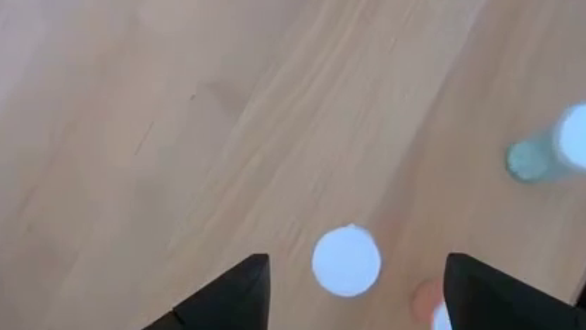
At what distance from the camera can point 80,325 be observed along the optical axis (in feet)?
0.923

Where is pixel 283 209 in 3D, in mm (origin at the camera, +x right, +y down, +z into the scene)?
(-5, 24, 241)

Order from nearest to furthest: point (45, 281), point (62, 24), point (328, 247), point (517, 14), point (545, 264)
1. point (328, 247)
2. point (545, 264)
3. point (517, 14)
4. point (45, 281)
5. point (62, 24)

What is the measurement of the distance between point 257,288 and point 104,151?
24.0 centimetres

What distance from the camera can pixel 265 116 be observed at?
0.249m

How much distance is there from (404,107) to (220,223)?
116 millimetres

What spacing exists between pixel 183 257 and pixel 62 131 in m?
0.129

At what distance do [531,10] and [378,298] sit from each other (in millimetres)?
178

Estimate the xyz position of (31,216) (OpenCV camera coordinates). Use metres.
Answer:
(-0.165, 0.033, 0.294)

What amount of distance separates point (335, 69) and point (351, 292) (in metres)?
0.127

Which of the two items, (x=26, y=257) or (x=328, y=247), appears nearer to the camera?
(x=328, y=247)

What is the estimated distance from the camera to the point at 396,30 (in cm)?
25.2

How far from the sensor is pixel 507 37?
0.814ft

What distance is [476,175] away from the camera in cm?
23.7

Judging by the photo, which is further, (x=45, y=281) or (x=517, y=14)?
(x=45, y=281)

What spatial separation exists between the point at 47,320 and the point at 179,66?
180mm

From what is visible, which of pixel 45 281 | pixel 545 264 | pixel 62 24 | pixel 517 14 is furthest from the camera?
pixel 62 24

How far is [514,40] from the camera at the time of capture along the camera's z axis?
9.74 inches

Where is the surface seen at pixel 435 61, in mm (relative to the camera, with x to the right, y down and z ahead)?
(78, -56, 248)

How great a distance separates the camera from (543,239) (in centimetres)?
23.0

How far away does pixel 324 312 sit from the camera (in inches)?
9.09

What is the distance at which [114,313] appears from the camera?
281 millimetres
